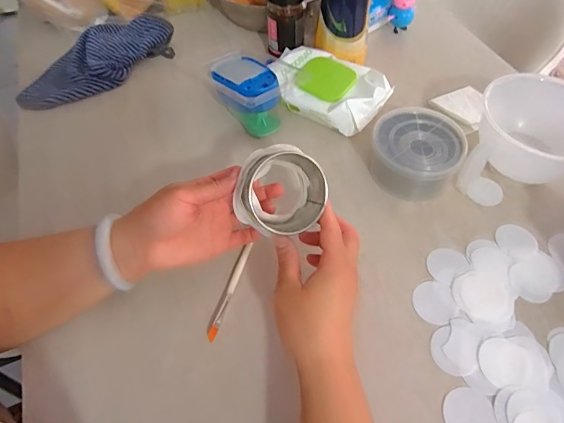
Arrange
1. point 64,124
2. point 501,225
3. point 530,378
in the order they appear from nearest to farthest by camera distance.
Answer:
point 530,378
point 501,225
point 64,124

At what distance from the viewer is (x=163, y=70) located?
657 millimetres

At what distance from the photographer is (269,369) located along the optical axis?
1.287 ft

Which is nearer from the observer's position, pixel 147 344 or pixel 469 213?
pixel 147 344

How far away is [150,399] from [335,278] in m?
0.214

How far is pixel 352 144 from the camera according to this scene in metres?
0.566

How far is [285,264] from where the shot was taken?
0.355 m

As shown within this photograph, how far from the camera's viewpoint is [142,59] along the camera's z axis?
0.674 m

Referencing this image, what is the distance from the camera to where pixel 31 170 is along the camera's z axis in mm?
575

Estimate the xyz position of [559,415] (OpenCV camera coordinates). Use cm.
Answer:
(26.0, 19.0, 35.3)

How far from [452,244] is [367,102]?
0.225 m

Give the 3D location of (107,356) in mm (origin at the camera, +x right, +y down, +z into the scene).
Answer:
(-169, 141, 404)

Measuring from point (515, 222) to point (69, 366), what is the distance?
51.9 cm

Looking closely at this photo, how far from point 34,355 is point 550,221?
1.938 ft

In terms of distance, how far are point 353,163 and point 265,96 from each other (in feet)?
0.495

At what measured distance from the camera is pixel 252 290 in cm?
43.5

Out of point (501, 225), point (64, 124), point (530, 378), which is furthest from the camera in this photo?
point (64, 124)

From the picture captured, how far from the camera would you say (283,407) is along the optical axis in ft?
1.216

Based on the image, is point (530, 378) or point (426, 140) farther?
point (426, 140)

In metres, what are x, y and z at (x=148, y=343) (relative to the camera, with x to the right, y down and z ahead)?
(-0.133, 0.133, 0.413)

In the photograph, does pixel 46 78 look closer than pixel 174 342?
No

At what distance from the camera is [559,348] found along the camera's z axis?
0.388m

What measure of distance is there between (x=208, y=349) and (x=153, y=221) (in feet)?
0.463
